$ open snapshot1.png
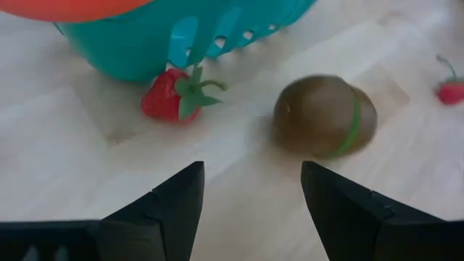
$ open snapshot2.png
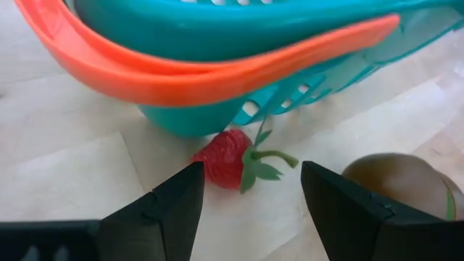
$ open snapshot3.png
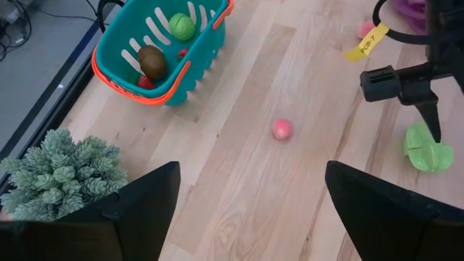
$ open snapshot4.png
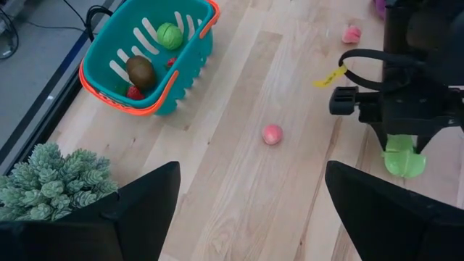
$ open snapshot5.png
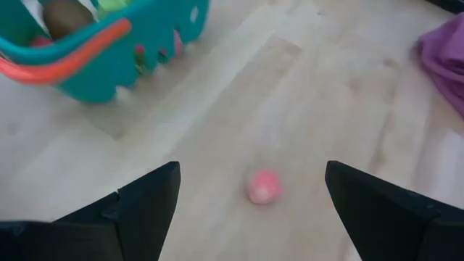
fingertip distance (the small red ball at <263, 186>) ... 10.6 cm
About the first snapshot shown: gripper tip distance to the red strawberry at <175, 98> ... 5.9 cm
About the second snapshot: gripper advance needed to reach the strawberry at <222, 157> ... 1.0 cm
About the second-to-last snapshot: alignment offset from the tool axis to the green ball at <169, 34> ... left 13.4 cm and up 7.9 cm
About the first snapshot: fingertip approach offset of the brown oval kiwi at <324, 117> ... 2.9 cm
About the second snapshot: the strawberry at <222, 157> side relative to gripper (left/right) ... left
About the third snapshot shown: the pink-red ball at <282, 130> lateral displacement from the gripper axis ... right 6.6 cm
